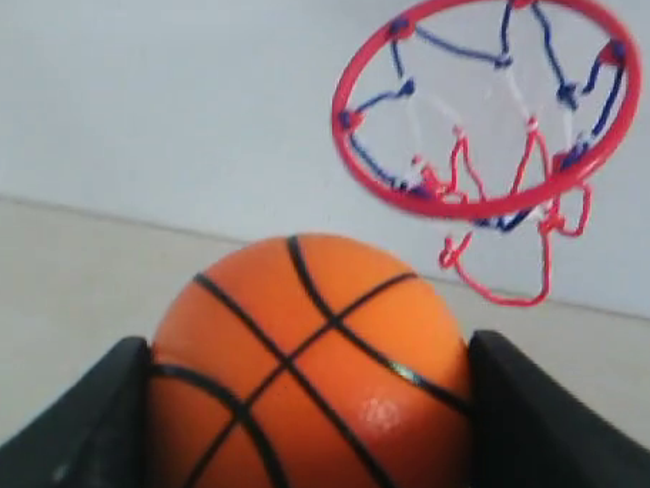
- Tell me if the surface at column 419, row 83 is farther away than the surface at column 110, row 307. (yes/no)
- no
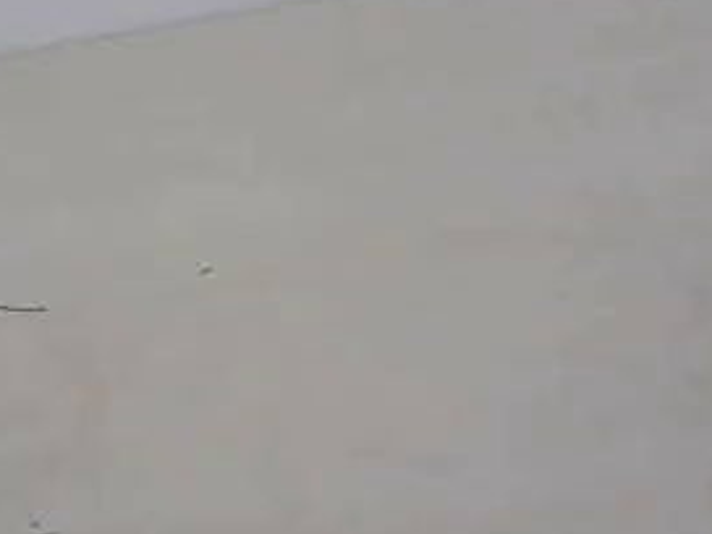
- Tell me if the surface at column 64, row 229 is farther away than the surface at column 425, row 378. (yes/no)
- yes
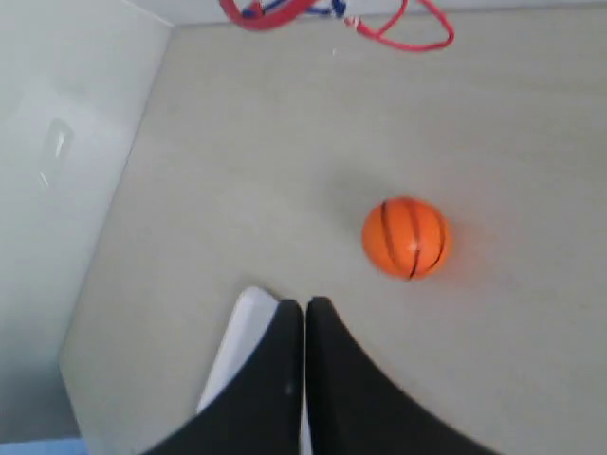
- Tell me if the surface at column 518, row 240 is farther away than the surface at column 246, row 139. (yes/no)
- no
